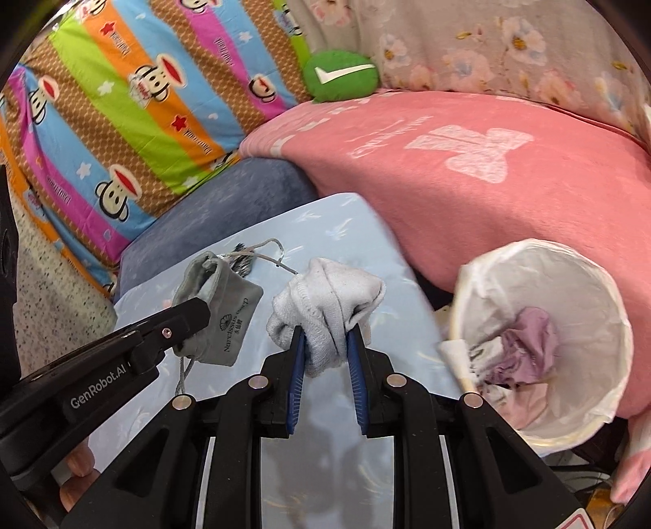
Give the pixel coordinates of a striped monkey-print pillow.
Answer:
(142, 101)

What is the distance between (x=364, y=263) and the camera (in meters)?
0.339

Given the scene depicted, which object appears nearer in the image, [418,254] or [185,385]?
[185,385]

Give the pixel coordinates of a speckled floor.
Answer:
(52,285)

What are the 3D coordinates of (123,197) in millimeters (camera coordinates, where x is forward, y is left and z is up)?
(698, 783, 293)

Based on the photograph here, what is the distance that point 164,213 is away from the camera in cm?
86.7

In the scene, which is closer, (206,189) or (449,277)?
(449,277)

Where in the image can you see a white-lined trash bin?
(569, 285)

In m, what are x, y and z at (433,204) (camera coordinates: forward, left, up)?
(0.382, -0.176, 0.114)

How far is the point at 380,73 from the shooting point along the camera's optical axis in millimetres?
891

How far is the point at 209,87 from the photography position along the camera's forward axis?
0.710 m

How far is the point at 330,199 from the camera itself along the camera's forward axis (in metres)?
0.481

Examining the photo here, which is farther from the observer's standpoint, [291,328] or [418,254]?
[418,254]

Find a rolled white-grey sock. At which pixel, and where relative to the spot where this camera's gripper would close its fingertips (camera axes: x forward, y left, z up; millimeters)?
[330,301], offset (-18, 0, 24)

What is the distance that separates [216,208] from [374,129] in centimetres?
50.6

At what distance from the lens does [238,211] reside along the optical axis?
70.0cm

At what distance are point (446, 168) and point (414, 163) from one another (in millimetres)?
60

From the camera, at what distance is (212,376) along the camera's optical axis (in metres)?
0.289

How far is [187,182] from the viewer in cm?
88.0

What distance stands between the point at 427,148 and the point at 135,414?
70.4cm

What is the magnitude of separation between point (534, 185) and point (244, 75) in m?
1.083
